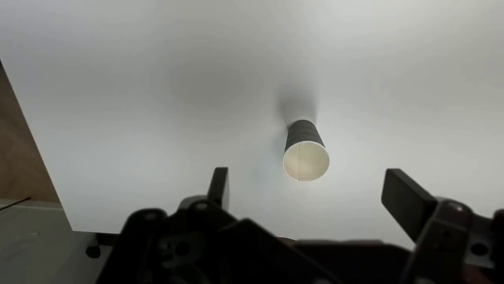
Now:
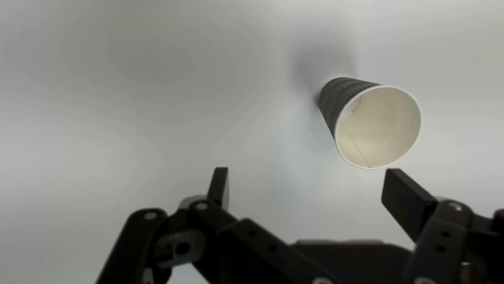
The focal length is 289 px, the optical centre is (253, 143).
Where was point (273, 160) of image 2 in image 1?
[254, 158]
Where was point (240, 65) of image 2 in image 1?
[244, 99]
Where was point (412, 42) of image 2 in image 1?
[353, 108]
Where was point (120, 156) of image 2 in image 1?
[160, 136]
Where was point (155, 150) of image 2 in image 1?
[182, 137]
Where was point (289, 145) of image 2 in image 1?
[266, 152]
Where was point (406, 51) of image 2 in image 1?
[349, 112]
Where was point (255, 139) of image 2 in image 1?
[246, 144]
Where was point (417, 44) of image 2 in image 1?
[356, 110]
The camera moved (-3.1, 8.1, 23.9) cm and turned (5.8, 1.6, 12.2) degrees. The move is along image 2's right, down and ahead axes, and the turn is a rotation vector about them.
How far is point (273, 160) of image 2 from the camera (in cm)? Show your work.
In image 1: (254, 158)
Lens distortion: small
Corrected for the turn = (254, 158) rotated by (-5.8, -1.6, -12.2) degrees = (252, 188)
Shift in y = 188 - 160 = 28 px
Pixels from centre = 188 - 143 = 45 px
Depth = (focal length * move down - pixels from centre * move ahead) / shift = (289 * 8.1 - 45 * 23.9) / 28 = (2340.9 - 1075.5) / 28 = 1265.4 / 28 = 45.2 cm
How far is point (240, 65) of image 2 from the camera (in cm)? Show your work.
In image 1: (244, 99)
Lens distortion: small
Corrected for the turn = (244, 99) rotated by (-5.8, -1.6, -12.2) degrees = (230, 132)
Shift in y = 132 - 65 = 67 px
Pixels from centre = 132 - 143 = -11 px
Depth = (focal length * move down - pixels from centre * move ahead) / shift = (289 * 8.1 - (-11) * 23.9) / 67 = (2340.9 - (-262.9)) / 67 = 2603.8 / 67 = 38.9 cm
